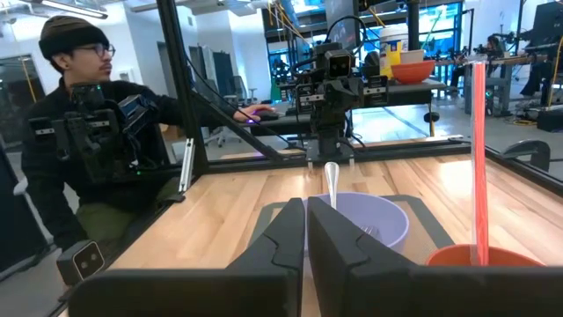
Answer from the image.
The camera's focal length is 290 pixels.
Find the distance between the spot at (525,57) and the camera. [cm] Roughly 404.6 centimetres.
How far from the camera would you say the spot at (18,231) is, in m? Roughly 1.828 metres.
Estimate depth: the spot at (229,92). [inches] Roughly 205.7 inches.
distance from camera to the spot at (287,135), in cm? Roughly 116.0 centimetres.
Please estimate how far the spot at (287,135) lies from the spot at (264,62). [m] Roughly 4.379 metres.
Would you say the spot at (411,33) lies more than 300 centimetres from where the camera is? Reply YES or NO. NO.
